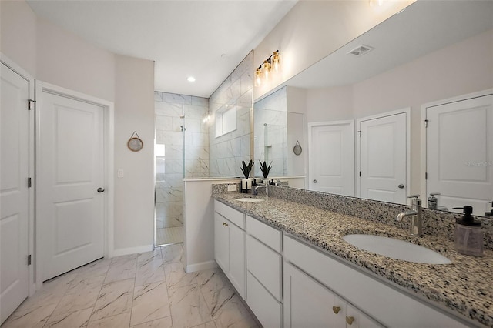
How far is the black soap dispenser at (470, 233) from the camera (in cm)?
79.5
